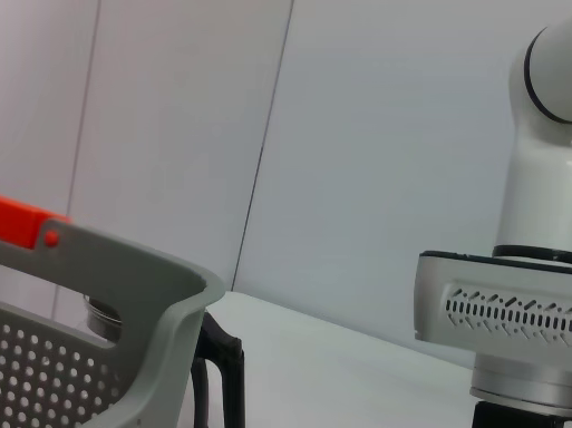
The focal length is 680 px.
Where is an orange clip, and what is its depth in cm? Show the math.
Position in the image: (28, 221)
Opposite edges: (19, 246), (32, 206)
Size in pixels = √((32 - 19)² + (246 - 206)²) = 42 px
Physical size ≈ 2.4 cm
Depth = focal length × physical size / size in pixels = 680 × 2.4 / 42 = 38.9 cm
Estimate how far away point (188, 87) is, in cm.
71.5
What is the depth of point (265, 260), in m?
0.958
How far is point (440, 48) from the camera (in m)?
0.842
